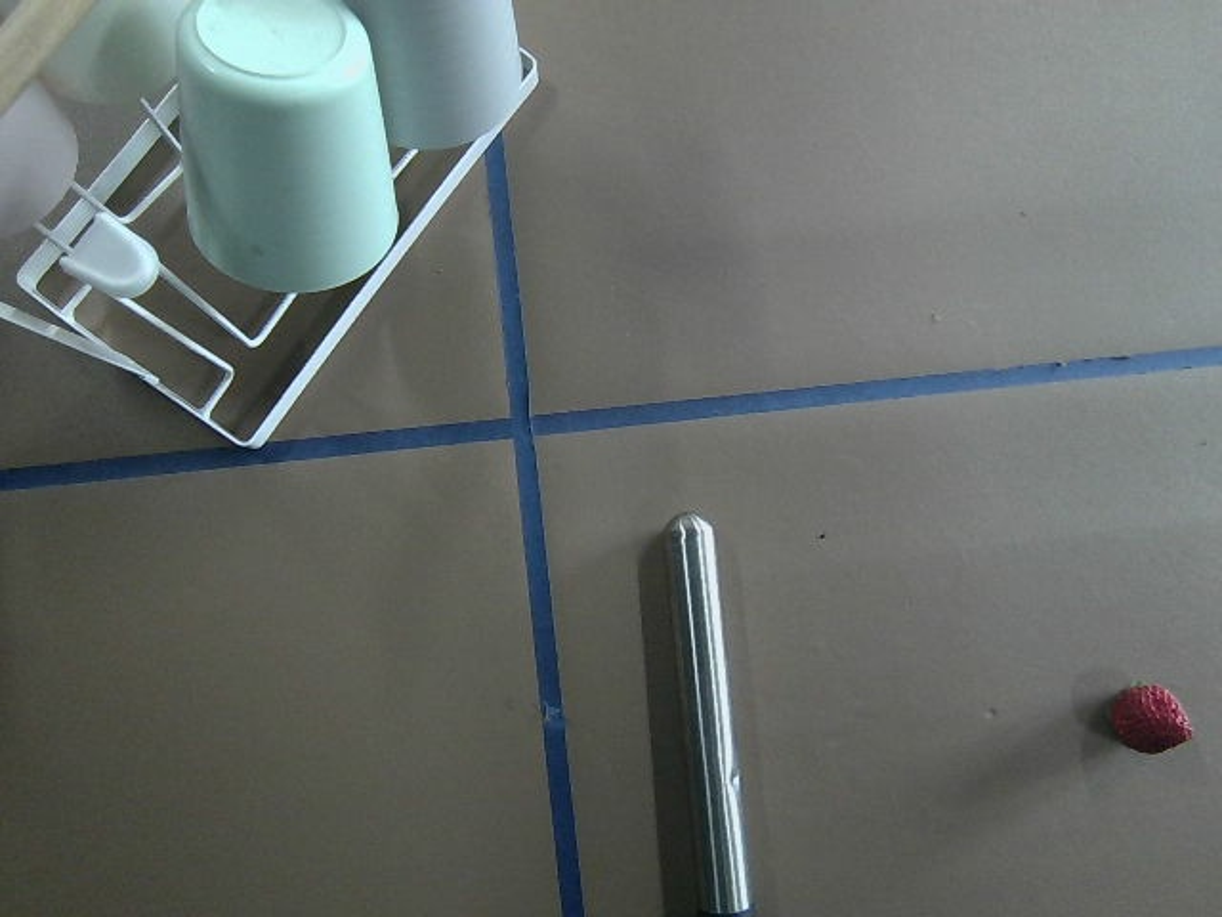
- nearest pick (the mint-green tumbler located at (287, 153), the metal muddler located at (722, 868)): the mint-green tumbler
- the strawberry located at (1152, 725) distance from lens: 39.6 cm
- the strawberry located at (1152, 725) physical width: 2.9 cm
